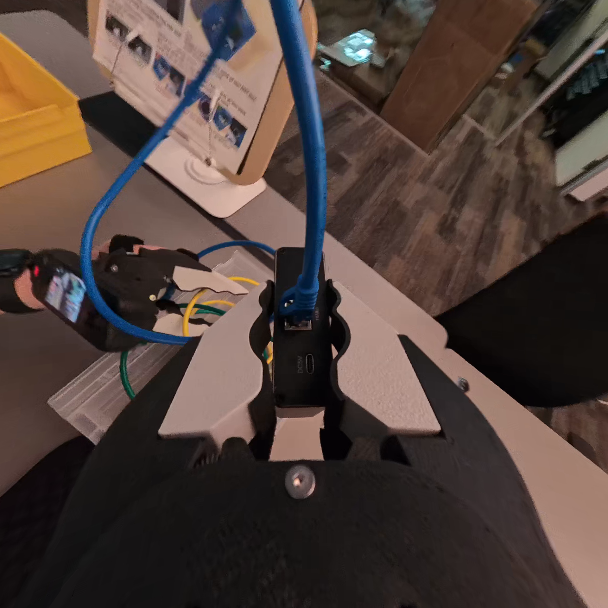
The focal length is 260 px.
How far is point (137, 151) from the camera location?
1.737 ft

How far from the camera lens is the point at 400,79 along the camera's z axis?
208.1 centimetres

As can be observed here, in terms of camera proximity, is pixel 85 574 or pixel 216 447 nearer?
pixel 85 574

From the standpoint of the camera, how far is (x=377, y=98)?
229.1cm

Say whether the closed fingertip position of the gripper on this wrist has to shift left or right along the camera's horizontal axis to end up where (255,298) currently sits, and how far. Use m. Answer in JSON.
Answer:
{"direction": "left", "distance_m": 0.021}

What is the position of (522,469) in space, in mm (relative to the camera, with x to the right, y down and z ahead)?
(479, 362, 558)

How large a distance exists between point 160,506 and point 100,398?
37.6 centimetres

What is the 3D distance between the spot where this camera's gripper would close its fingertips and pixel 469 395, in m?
0.628

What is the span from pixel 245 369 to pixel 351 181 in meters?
2.035

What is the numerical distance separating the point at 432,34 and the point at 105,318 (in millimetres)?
2743

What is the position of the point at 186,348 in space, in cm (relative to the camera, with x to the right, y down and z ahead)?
(-4.1, 1.5, 8.9)

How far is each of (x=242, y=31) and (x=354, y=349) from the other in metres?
0.423

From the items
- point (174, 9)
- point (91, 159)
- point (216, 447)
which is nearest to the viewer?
point (216, 447)

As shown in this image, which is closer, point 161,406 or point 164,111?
point 161,406

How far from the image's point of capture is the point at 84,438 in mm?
321

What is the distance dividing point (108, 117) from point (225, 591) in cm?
77.5

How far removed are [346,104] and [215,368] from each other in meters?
2.857

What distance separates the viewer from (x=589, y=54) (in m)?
2.240

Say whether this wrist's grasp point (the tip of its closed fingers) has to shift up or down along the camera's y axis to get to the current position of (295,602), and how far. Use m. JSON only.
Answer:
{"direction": "down", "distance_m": 0.055}

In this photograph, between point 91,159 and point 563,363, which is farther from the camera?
point 563,363

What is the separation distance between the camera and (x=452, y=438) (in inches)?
2.43

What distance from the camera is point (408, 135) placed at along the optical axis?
2303 mm

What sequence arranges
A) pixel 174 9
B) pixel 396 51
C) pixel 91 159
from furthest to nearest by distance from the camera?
pixel 396 51
pixel 91 159
pixel 174 9

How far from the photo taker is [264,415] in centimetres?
7.4

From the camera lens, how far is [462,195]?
7.421ft

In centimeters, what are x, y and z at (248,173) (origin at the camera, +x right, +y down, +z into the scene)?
(-8.7, -20.6, 40.2)

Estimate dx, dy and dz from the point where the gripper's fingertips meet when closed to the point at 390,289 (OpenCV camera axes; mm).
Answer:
(208, -22, 451)
